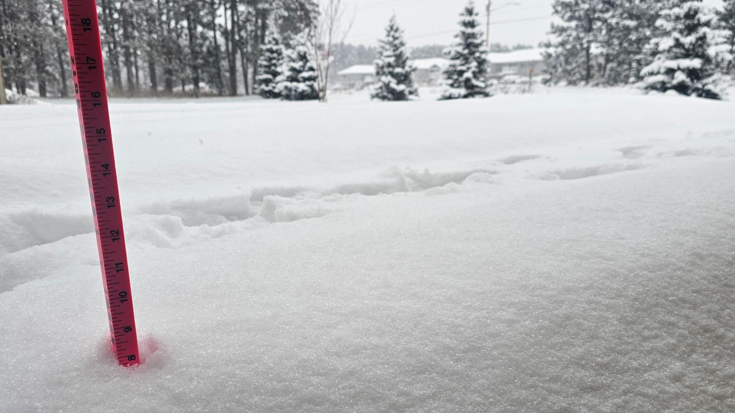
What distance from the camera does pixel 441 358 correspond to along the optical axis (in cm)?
109

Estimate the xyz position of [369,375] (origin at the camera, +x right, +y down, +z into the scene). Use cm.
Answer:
(1, 41, 104)

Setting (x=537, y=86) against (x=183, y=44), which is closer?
(x=183, y=44)

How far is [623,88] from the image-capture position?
777 inches

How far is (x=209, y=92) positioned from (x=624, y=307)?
23035 millimetres

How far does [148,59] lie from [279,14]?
695 centimetres

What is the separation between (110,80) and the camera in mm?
18156

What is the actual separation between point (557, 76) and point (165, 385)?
31083mm

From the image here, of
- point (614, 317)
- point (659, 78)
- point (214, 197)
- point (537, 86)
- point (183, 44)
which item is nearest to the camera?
point (614, 317)

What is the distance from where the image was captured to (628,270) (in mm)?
1462

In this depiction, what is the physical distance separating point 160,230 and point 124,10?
65.1 feet

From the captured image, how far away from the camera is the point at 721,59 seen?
14383 millimetres

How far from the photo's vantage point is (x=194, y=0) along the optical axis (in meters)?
20.8

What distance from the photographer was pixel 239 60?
1013 inches

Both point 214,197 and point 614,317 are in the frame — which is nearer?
point 614,317

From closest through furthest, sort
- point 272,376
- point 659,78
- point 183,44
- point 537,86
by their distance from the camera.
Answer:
point 272,376, point 659,78, point 183,44, point 537,86

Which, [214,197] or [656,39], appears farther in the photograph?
[656,39]

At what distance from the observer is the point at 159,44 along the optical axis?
63.9 ft

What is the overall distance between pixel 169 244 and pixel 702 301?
208cm

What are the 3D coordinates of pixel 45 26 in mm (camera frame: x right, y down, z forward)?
(-10729, -5986, 14195)

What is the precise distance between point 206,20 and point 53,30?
858 centimetres

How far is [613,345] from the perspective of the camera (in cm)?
115

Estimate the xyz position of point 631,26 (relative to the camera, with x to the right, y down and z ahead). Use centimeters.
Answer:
(1463, -1000, 2366)
